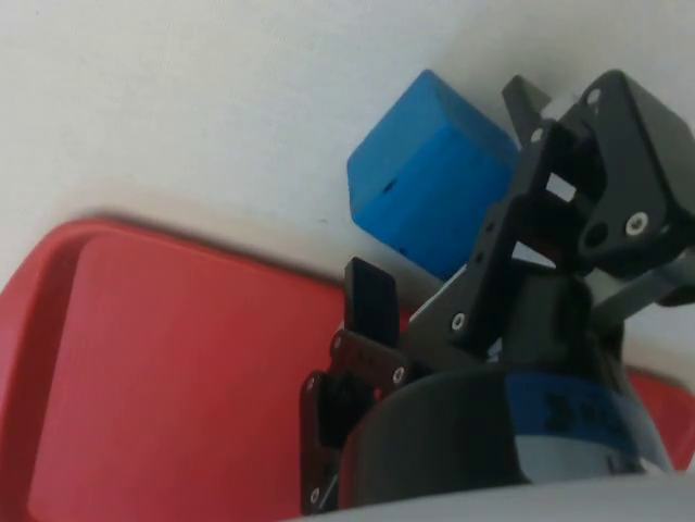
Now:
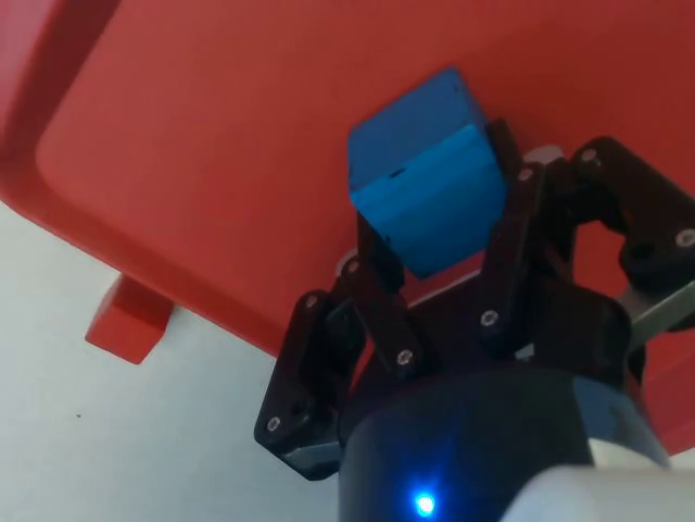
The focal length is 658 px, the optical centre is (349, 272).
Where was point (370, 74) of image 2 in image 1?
[217, 418]
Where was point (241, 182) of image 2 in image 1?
[166, 491]
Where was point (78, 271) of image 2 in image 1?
out of view
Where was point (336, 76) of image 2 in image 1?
[195, 425]
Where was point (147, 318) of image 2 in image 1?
out of view
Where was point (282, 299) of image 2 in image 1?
out of view
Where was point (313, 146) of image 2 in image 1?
[202, 461]
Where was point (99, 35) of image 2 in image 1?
[37, 447]
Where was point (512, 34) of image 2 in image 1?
[297, 376]
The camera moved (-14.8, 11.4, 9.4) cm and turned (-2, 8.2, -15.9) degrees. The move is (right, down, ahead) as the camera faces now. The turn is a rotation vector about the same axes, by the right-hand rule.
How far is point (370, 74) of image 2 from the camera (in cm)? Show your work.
In image 1: (217, 418)
Lens distortion: small
Without the rotation = (217, 418) rotated by (2, -8.2, 15.9) degrees = (84, 344)
Parallax in x = 84 - 370 = -286 px
Pixels from centre = 84 - 349 = -265 px
Depth = (focal length × move right - pixels from centre × move ahead) / parallax = (658 × (-14.8) - (-265) × 9.4) / (-286) = (-9738.4 - (-2491)) / (-286) = -7247.4 / (-286) = 25.3 cm
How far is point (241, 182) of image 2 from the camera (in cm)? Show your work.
In image 1: (166, 491)
Lens distortion: small
Without the rotation = (166, 491) rotated by (2, -8.2, 15.9) degrees = (9, 404)
Parallax in x = 9 - 241 = -232 px
Pixels from centre = 9 - 349 = -340 px
Depth = (focal length × move right - pixels from centre × move ahead) / parallax = (658 × (-14.8) - (-340) × 9.4) / (-232) = (-9738.4 - (-3196)) / (-232) = -6542.4 / (-232) = 28.2 cm
